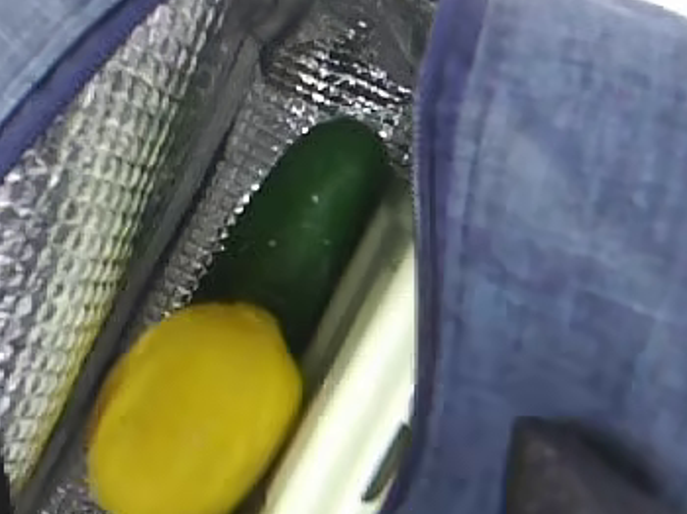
- To centre the lemon in a zoomed-in view, which direction should the image itself be dragged, left or right?
= right
- Looking at a transparency of this image from its reverse side, is the lemon to the left or right?
= right
- Sorting detections by x ascending, would the lunch bag at (65, 51) come before or after an object sitting exactly at the image centre?
= before
